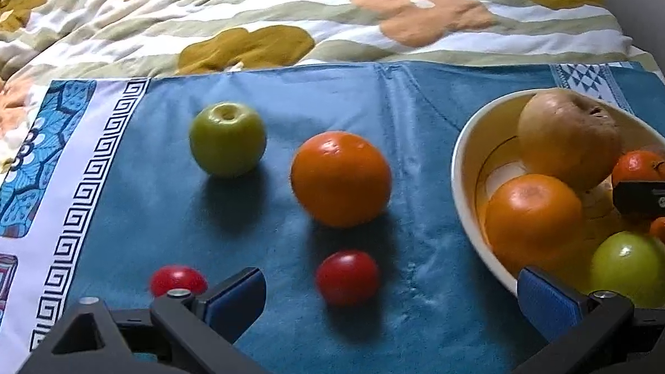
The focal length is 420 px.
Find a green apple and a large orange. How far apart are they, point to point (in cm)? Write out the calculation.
Green apple: at (229, 139), depth ≈ 24.9 cm
Large orange: at (341, 179), depth ≈ 22.9 cm
Gap across the image ≈ 7.8 cm
Depth gap = 24.9 - 22.9 = 2.0 cm
Distance = √(gap across the image² + depth gap²) = √(7.8² + 2.0²) = 8.1 cm
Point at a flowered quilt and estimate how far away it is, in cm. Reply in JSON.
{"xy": [217, 3], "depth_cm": 81.6}
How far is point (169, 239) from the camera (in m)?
0.24
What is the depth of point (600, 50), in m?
0.72
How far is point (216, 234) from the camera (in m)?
0.25
